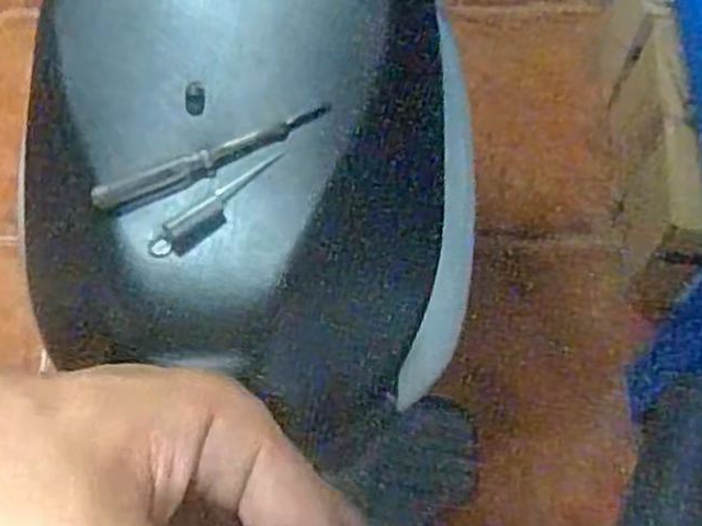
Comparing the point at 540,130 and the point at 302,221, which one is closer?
the point at 302,221

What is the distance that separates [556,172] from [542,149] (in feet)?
0.182

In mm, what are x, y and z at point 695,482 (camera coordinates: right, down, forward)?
(453, 290, 1135)

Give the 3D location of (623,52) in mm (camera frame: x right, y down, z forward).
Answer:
(435, -338, 1373)

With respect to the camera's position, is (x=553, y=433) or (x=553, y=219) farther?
(x=553, y=219)

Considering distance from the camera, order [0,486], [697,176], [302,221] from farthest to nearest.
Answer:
[697,176]
[302,221]
[0,486]

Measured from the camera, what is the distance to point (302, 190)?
0.560m

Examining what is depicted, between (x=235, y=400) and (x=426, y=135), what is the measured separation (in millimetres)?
384

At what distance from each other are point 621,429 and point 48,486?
1099mm

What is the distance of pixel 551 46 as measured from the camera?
1.500 meters

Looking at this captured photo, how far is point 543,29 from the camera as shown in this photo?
155.1 centimetres

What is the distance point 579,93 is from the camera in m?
1.437

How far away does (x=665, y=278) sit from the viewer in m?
1.191

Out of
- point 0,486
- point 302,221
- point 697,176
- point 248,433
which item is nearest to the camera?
point 0,486

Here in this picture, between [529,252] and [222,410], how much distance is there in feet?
3.931

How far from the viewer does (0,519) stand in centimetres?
18.2

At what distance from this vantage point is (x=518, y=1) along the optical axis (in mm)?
1585

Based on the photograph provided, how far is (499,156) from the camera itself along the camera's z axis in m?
1.479

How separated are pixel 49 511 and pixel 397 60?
463mm

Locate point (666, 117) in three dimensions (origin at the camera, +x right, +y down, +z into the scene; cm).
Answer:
(44.7, -20.6, 122.2)

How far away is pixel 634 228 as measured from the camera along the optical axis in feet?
4.090

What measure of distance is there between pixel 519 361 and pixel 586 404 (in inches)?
4.49
